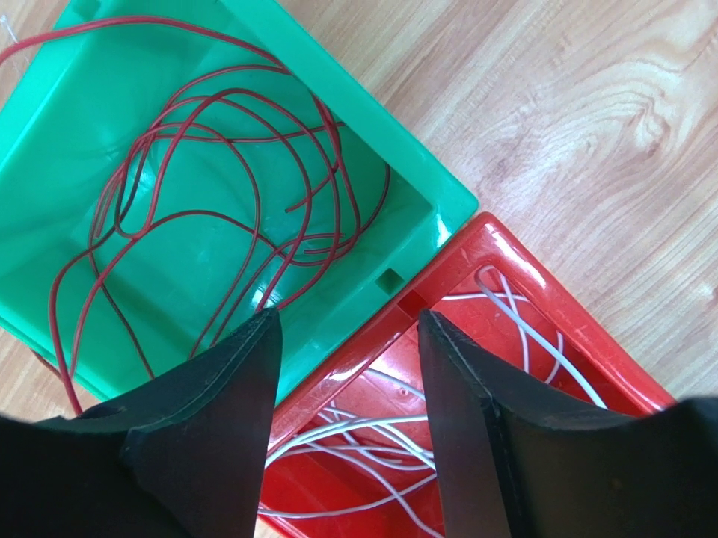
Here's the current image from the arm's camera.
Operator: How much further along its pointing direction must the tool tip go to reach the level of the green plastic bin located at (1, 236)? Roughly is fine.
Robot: 4 centimetres
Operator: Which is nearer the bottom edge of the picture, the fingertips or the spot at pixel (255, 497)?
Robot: the spot at pixel (255, 497)
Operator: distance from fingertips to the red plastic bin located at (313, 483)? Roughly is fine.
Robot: 14 centimetres
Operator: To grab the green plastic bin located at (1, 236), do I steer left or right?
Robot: left
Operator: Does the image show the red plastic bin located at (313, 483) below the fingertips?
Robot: yes
